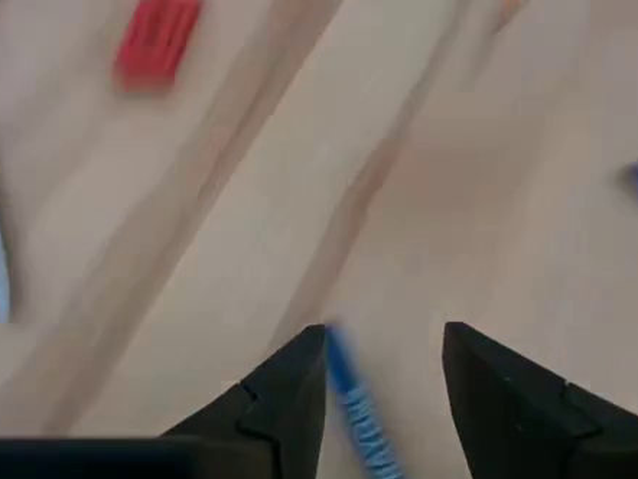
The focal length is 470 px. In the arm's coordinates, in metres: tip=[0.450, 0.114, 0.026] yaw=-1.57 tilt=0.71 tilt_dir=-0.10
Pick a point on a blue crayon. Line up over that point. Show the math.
Blue crayon: pixel (358, 419)
Spot straight below the gripper: (363, 361)
Offset right in the image ≈ -0.002 m
Offset up in the image ≈ -0.017 m
Image right, in the arm's axes = (cos(yaw), sin(yaw)) = (cos(-1.57), sin(-1.57)) = (0.001, -1.000)
Image up, in the arm's axes = (-sin(yaw), cos(yaw)) = (1.000, 0.001)
Move = offset right × image right + offset up × image up = -0.002 × (0.001, -1.000) + (-0.017) × (1.000, 0.001) = (-0.017, 0.002) m
Target = tip + move = (0.450, 0.114) + (-0.017, 0.002) = (0.433, 0.116) m
Length of the move = √((-0.017)² + 0.002²) = 0.017 m
Lined up already (within 0.02 m)? 0.017 < 0.02, so yes
